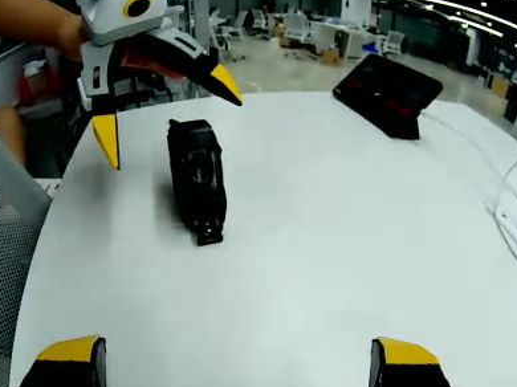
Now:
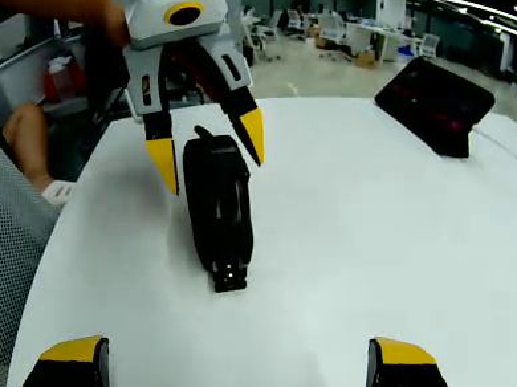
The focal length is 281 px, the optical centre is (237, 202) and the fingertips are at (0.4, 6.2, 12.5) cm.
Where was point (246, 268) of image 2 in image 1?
[222, 225]
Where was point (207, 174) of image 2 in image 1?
[187, 148]
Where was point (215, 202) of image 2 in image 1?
[195, 169]
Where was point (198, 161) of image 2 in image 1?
[180, 138]
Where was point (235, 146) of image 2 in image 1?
[209, 126]
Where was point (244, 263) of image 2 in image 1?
[220, 221]
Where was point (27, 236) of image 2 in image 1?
[22, 225]
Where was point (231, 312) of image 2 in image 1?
[211, 265]
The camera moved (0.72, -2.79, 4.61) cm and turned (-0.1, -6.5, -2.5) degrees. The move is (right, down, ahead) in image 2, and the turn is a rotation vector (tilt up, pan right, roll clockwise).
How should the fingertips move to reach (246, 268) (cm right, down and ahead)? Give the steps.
In image 1: (222, 225)
Lens distortion: small
Corrected for the turn = (222, 225) rotated by (0.1, 6.5, 2.5) degrees = (253, 225)
Parallax in y = 225 - 268 = -43 px
Pixels from centre = 225 - 202 = 23 px
Depth = (focal length × move down - pixels from centre × move ahead) / parallax = (281 × (-2.79) - 23 × 4.61) / (-43) = (-783.99 - 106.03) / (-43) = -890.02 / (-43) = 20.7 cm
Right of the camera = (x - centre x) × depth / focal length = (246 - 237) × 20.7 / 281 = 0.7 cm
Down from the camera = (y - centre y) × depth / focal length = (268 - 202) × 20.7 / 281 = 4.9 cm
From the fingertips = (right, down, depth) - fingertips = (0.7, 4.9, 20.7) - (0.4, 6.2, 12.5) = (0.3, -1.3, 8.2) cm
Would closing now pinch that exact spot? no
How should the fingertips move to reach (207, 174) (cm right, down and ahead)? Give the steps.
In image 1: (187, 148)
Lens distortion: small
Corrected for the turn = (187, 148) rotated by (0.1, 6.5, 2.5) degrees = (222, 147)
Parallax in y = 147 - 174 = -27 px
Pixels from centre = 147 - 202 = -55 px
Depth = (focal length × move down - pixels from centre × move ahead) / parallax = (281 × (-2.79) - (-55) × 4.61) / (-27) = (-783.99 - (-253.55)) / (-27) = -530.44 / (-27) = 19.6 cm
Right of the camera = (x - centre x) × depth / focal length = (207 - 237) × 19.6 / 281 = -2.1 cm
Down from the camera = (y - centre y) × depth / focal length = (174 - 202) × 19.6 / 281 = -2.0 cm
From the fingertips = (right, down, depth) - fingertips = (-2.1, -2.0, 19.6) - (0.4, 6.2, 12.5) = (-2.5, -8.2, 7.1) cm
Would closing now pinch that exact spot? no
